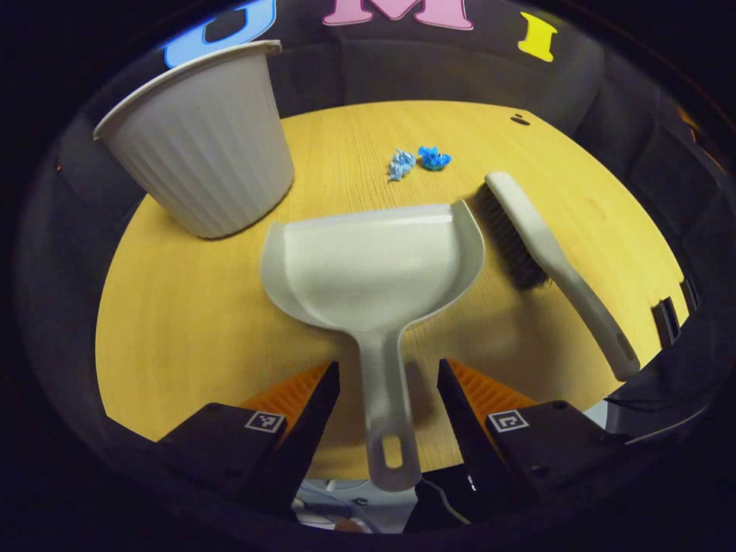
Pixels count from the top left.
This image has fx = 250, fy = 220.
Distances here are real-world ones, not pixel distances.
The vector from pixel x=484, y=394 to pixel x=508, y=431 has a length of 33 mm.
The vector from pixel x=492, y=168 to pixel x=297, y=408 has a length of 356 mm.
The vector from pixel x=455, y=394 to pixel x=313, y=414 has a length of 68 mm.
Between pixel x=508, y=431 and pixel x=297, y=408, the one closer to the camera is pixel x=508, y=431.
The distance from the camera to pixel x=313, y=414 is 93 mm.
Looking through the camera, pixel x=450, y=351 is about 176 mm away.
